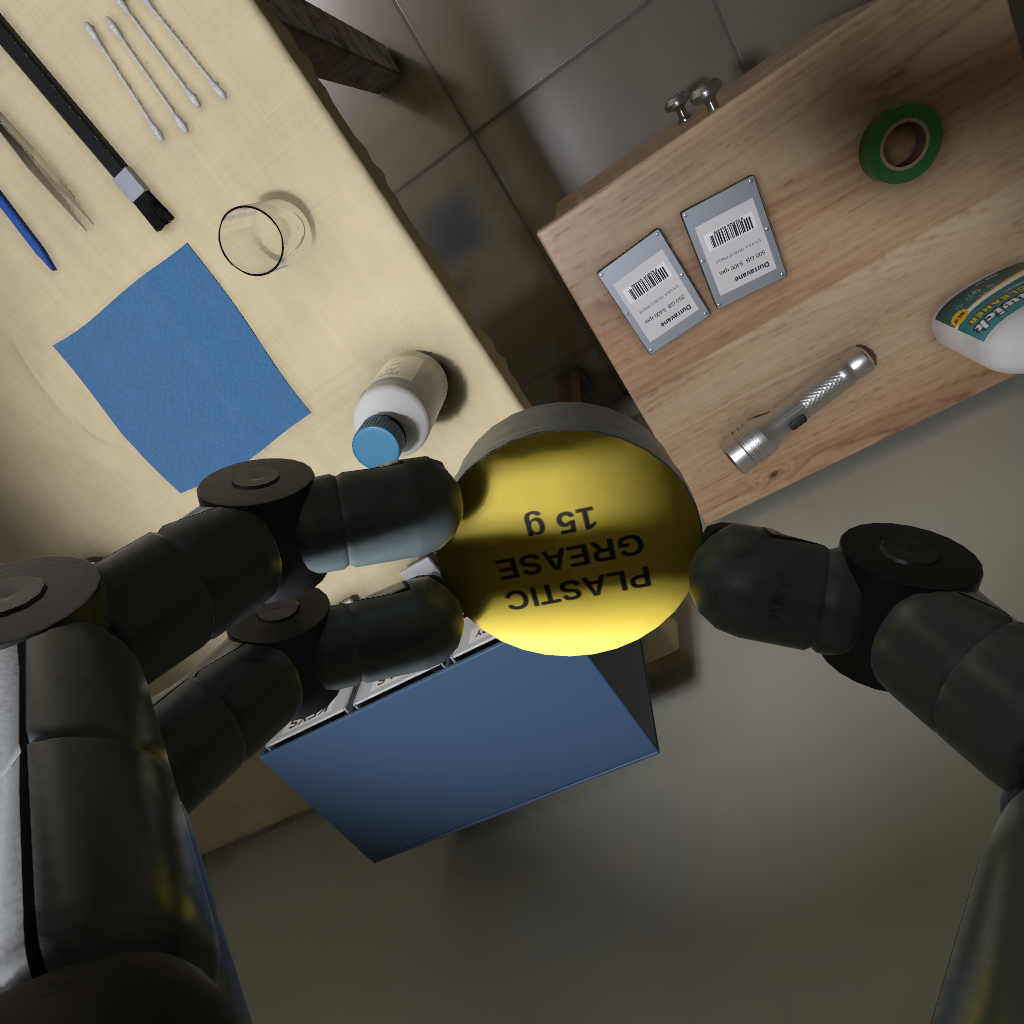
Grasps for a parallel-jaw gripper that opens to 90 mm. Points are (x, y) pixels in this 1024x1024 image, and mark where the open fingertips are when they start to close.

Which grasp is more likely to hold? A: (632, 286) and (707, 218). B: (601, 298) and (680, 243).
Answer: B

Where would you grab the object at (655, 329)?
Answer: [[613, 315], [685, 252]]

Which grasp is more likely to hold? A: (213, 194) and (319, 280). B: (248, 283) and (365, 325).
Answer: A

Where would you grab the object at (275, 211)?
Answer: [[247, 184], [288, 283]]

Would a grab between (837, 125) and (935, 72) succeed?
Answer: No

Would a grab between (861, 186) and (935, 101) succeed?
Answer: Yes

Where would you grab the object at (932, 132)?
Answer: [[884, 195], [909, 90]]

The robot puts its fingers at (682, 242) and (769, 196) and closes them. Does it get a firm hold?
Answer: Yes

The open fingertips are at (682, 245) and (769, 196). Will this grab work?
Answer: Yes

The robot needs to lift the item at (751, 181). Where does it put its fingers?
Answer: [[681, 246], [773, 203]]

